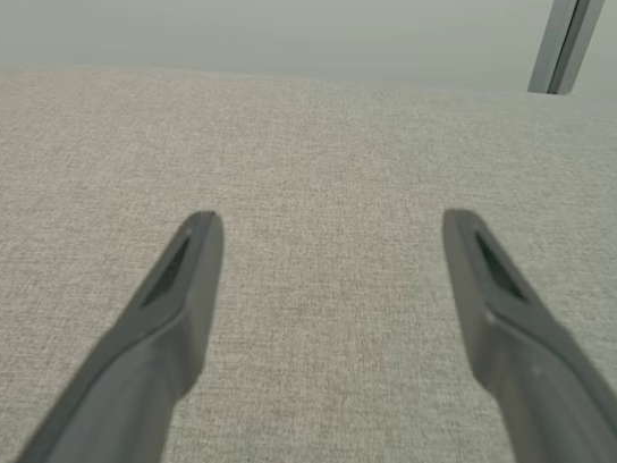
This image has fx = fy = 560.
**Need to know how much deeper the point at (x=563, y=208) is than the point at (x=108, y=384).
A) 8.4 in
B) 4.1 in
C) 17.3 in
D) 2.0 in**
A) 8.4 in

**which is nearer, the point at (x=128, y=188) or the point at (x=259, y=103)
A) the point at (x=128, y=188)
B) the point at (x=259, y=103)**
A) the point at (x=128, y=188)

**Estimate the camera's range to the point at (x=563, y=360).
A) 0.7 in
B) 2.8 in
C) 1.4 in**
B) 2.8 in

